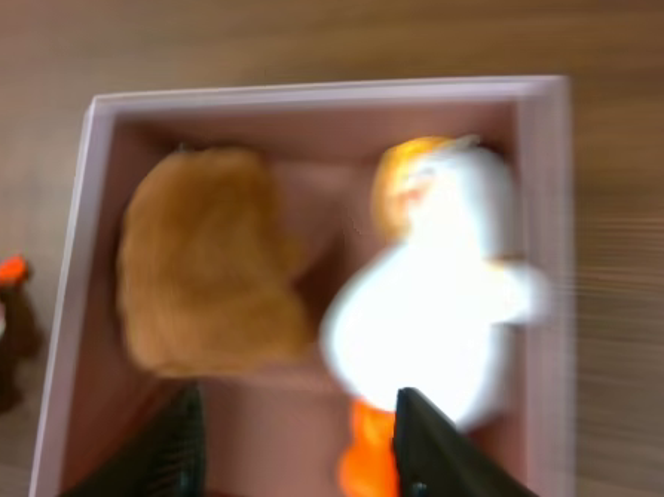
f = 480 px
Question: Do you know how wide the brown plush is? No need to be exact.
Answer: 8 cm

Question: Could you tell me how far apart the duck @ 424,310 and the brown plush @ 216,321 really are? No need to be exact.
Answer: 9 cm

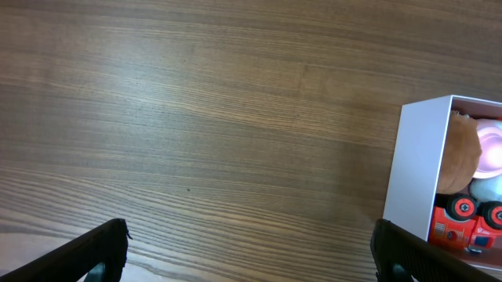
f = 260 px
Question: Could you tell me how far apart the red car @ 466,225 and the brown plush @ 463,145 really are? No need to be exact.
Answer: 11 cm

